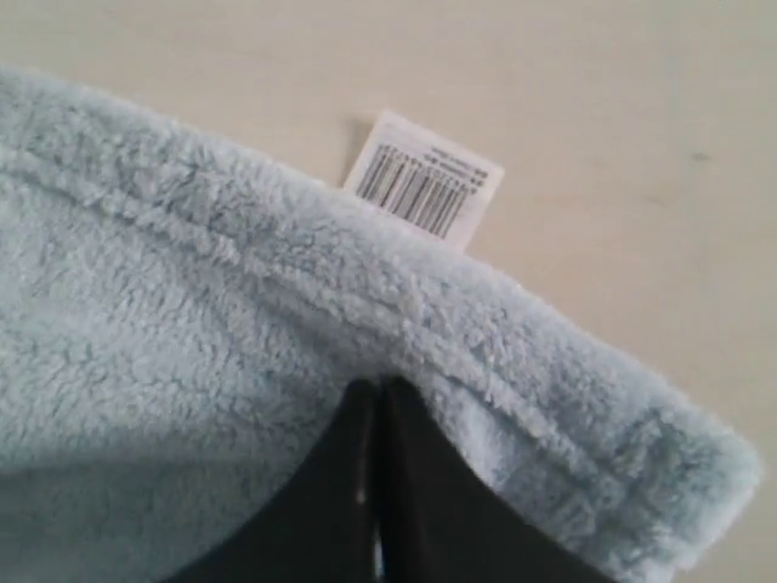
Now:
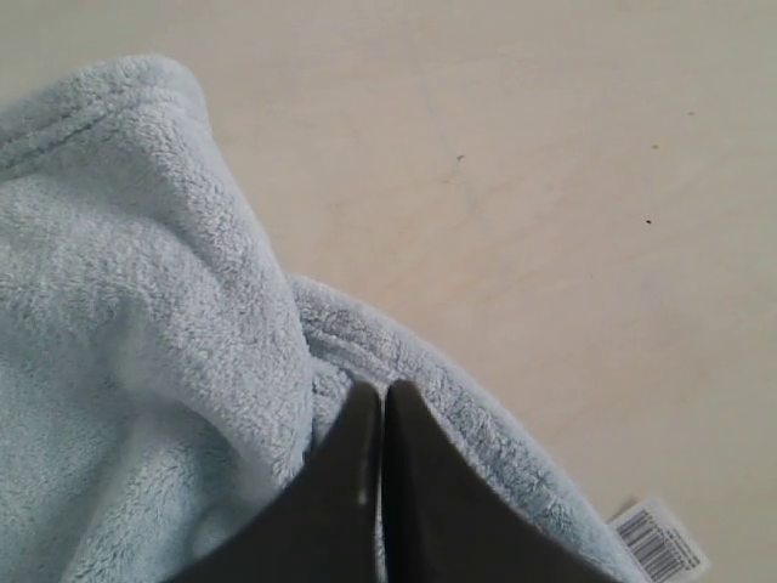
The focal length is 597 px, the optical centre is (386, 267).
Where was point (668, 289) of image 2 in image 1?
out of view
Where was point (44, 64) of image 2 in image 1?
out of view
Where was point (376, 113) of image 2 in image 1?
out of view
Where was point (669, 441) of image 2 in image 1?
out of view
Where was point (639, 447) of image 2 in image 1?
out of view
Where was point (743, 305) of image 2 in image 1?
out of view
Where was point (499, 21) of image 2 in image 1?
out of view
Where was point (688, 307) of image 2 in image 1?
out of view
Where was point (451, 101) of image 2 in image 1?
out of view
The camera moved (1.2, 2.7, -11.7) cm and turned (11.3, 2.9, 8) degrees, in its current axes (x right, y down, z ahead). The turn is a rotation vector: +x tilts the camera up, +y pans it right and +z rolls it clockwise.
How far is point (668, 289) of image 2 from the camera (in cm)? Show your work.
Same point in image 1: out of view, so can't triangulate
Depth by eye ≈ 23.0 cm
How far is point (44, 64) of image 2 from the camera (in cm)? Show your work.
Same point in image 1: out of view, so can't triangulate
Depth by eye ≈ 25.9 cm
